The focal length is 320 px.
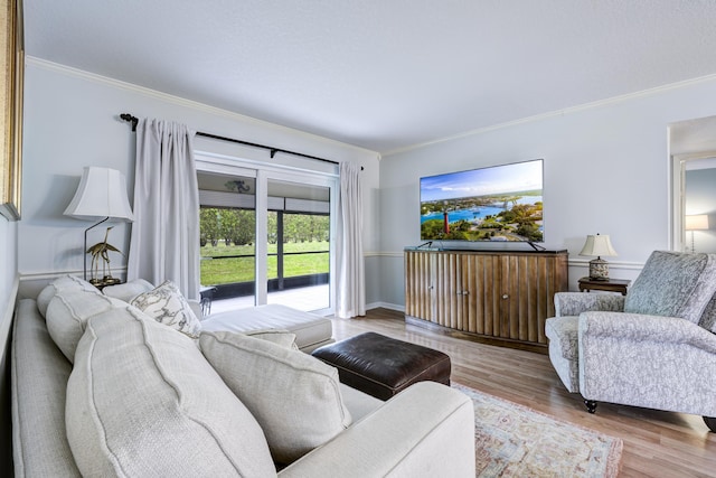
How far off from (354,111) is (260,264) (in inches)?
76.8

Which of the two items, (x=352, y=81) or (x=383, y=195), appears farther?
(x=383, y=195)

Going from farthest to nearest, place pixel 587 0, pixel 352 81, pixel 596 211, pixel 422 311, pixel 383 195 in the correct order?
pixel 383 195, pixel 422 311, pixel 596 211, pixel 352 81, pixel 587 0

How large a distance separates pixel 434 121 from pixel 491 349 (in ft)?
8.00

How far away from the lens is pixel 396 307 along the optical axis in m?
4.75

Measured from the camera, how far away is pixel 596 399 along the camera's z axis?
192cm

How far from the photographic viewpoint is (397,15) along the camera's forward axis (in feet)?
6.06

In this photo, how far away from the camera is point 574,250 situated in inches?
128

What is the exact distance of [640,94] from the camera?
2848 millimetres

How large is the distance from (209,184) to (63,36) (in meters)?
1.49

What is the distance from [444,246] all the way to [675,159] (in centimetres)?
264

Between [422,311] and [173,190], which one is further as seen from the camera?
[422,311]

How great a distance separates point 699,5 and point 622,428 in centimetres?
240

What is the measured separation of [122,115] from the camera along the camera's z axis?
2607mm

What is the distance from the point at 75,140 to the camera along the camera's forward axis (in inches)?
96.8

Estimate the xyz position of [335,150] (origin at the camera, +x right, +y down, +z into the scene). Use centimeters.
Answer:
(-31, -118, 432)

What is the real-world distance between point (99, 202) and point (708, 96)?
4.69 m

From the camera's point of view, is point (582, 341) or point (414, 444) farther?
point (582, 341)

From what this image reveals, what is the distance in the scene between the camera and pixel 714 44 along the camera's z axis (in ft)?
7.05

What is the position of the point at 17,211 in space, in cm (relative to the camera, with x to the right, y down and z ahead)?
(-135, -11, 127)

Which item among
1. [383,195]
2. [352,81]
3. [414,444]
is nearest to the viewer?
[414,444]

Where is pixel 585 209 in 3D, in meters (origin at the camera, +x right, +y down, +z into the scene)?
(2.24, -0.29, 3.18)

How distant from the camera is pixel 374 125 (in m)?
3.67
